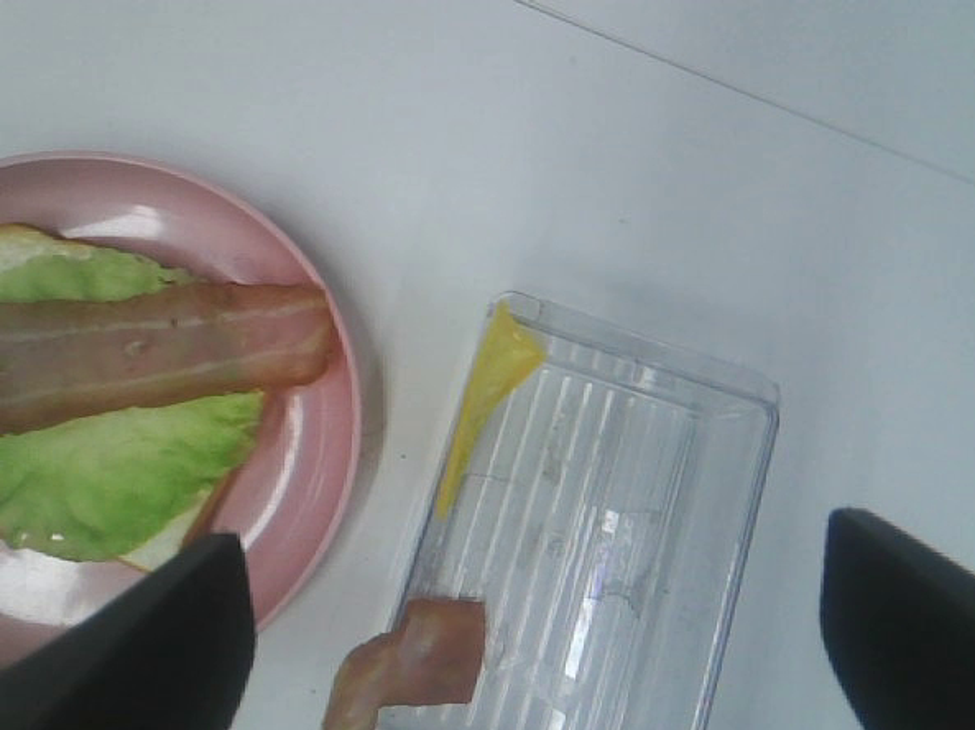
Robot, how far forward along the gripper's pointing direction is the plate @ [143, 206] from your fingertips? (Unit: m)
0.241 m
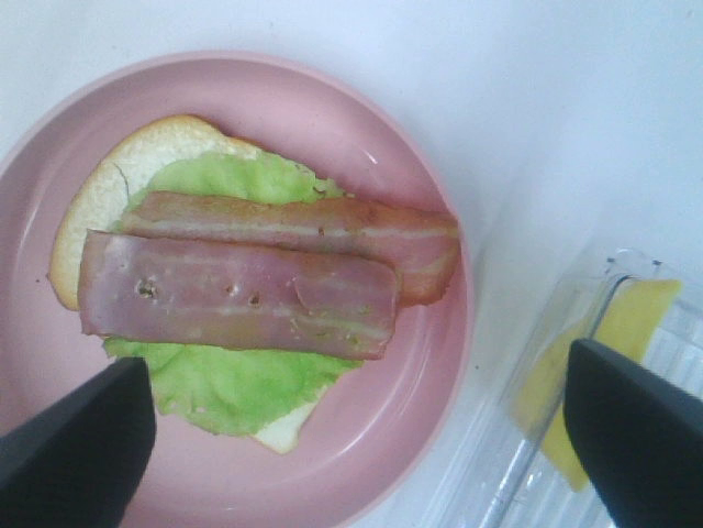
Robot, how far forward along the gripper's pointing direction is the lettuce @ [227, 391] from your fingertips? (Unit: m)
0.091 m
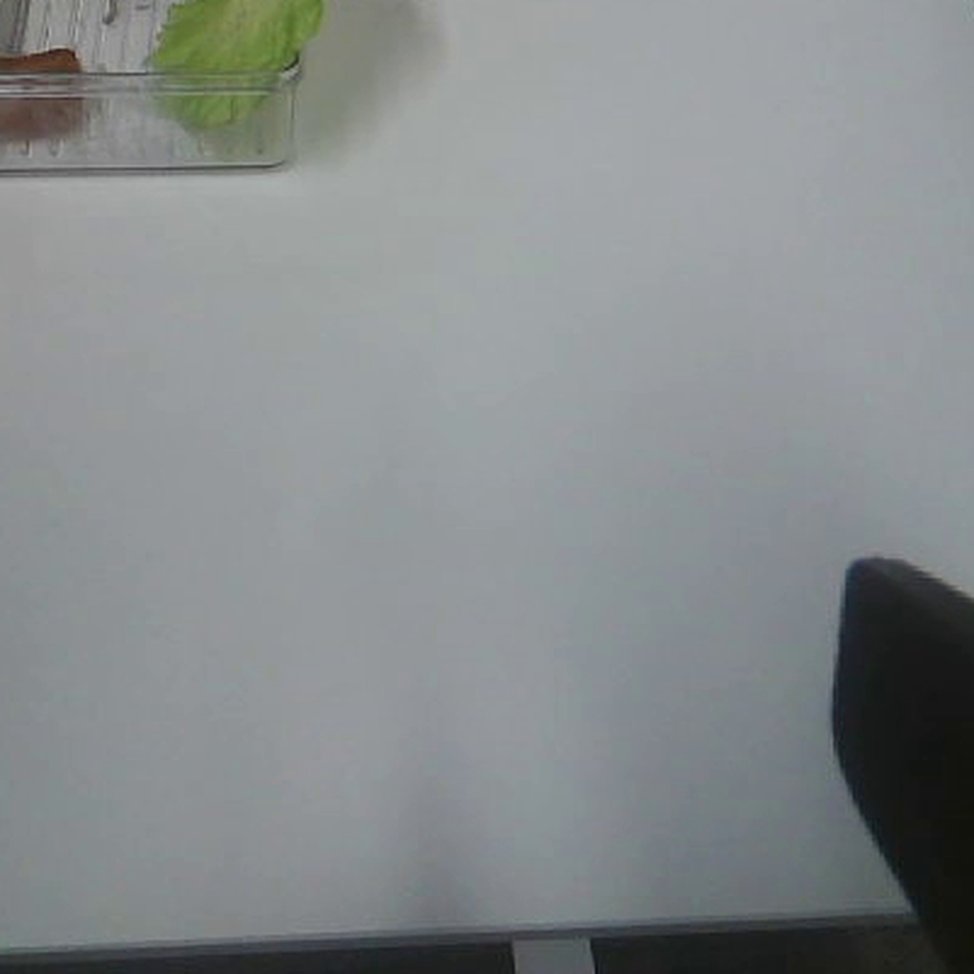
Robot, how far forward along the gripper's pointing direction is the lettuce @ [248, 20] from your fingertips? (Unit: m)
0.350 m
